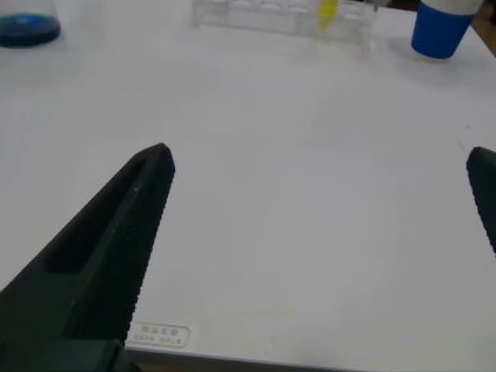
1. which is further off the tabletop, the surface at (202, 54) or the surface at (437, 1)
The surface at (437, 1).
